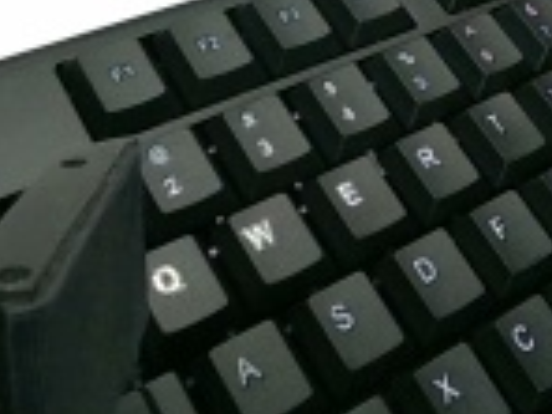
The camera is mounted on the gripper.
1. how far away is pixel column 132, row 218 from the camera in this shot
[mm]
100 mm
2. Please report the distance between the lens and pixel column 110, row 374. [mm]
93 mm
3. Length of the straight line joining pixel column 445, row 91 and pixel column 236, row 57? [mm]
43 mm
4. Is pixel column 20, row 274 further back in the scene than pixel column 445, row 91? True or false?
false
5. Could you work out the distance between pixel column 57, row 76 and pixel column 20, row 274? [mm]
85 mm
